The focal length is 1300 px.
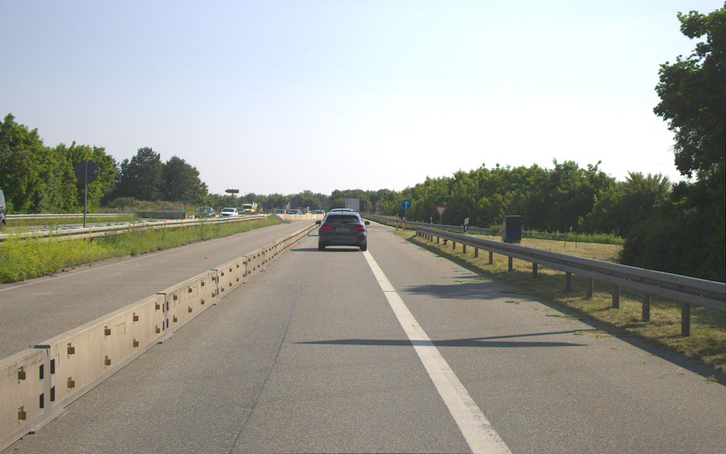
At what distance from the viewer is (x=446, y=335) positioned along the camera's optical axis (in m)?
16.3

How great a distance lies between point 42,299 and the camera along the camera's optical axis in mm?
21771

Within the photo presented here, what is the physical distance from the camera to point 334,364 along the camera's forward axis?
1320 centimetres

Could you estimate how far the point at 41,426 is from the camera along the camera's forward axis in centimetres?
842

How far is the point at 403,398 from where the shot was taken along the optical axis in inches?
425

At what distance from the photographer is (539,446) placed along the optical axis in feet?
28.3

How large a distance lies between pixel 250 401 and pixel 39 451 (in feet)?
8.06

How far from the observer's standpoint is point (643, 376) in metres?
12.4

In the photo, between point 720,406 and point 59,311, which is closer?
point 720,406

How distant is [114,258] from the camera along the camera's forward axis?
36055 millimetres

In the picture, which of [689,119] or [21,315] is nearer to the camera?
[21,315]

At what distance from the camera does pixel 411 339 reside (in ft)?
51.5

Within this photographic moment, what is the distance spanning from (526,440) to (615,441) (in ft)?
1.97

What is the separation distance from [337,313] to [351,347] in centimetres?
462

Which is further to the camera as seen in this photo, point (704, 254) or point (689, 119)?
point (689, 119)

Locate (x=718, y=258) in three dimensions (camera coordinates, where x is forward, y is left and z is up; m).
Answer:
(31.72, -8.76, -0.89)

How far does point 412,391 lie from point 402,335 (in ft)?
16.7

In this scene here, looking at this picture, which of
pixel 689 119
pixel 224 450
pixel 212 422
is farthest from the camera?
pixel 689 119

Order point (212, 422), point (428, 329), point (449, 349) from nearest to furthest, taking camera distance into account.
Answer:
1. point (212, 422)
2. point (449, 349)
3. point (428, 329)

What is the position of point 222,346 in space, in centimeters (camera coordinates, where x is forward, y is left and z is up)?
(1477, 157, -140)

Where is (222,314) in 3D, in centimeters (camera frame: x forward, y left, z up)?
(1913, 203, -135)

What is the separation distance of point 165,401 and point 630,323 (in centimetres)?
923

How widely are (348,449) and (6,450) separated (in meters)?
2.16
